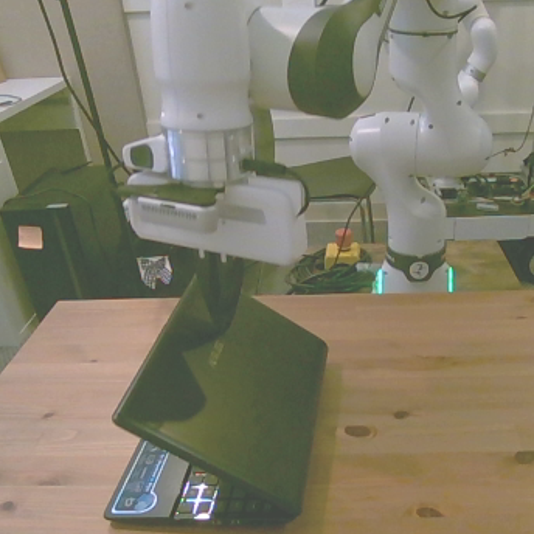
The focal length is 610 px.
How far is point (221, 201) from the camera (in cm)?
59.8
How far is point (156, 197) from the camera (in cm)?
63.1
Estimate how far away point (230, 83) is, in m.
0.536
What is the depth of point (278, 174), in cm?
57.2
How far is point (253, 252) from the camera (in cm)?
60.5
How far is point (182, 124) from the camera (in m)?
0.545
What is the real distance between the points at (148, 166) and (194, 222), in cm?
6.9
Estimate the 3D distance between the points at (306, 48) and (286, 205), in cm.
13.9
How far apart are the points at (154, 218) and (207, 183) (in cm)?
9.1
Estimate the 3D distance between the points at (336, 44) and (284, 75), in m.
0.057
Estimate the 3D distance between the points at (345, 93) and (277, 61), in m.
0.070
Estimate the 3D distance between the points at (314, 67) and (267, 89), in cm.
6.2
